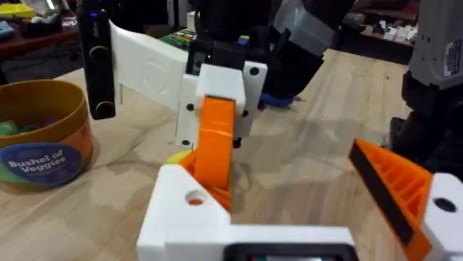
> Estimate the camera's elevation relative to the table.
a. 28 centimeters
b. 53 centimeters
a
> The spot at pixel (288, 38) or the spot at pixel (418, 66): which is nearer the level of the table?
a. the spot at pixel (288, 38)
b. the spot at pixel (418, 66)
b
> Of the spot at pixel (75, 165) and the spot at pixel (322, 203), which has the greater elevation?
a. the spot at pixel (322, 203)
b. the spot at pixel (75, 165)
b
